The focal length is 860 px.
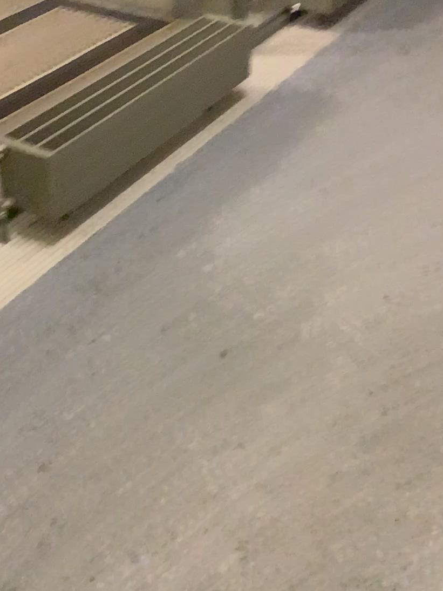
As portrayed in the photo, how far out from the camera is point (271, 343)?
2.11 m

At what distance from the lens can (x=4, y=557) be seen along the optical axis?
163 cm

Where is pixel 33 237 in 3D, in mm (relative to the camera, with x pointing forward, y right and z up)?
(2442, -541, 165)

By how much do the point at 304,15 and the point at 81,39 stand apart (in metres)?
0.99

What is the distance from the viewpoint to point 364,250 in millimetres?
2425

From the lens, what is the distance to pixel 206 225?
2502 millimetres

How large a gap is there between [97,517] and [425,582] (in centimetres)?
63

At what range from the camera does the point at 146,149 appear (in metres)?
2.66

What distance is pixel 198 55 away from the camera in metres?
2.80

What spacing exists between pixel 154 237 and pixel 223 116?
776 mm

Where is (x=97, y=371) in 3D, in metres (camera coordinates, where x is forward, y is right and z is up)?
(2.02, -0.29, -0.18)

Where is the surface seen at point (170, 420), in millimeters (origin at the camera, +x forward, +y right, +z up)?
(1909, -113, -274)

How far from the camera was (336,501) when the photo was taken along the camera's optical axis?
1.75m

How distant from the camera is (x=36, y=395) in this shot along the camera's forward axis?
1.96 meters

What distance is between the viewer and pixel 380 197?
8.68 ft
